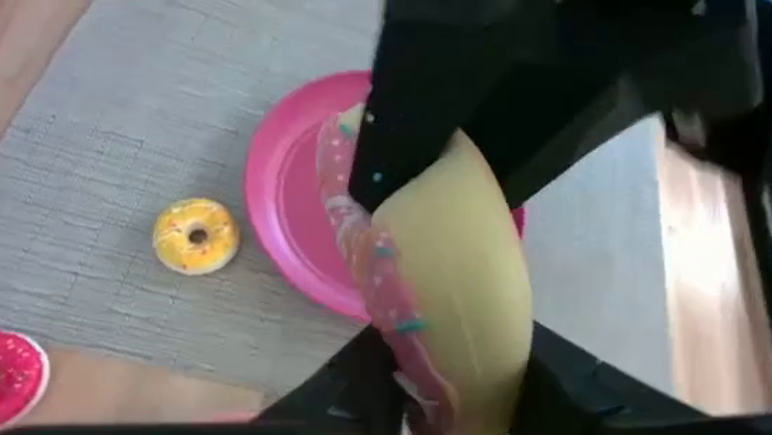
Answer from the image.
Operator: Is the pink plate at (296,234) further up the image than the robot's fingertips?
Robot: yes
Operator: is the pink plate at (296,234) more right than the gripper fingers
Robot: no
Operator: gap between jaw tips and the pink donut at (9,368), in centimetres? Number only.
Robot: 25.1
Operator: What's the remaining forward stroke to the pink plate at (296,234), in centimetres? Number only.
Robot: 19.6
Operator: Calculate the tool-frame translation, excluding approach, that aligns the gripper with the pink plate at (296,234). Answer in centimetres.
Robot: left by 8.9, down by 4.0
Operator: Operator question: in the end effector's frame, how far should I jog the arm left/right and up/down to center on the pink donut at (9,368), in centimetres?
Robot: left by 21.6, down by 8.0
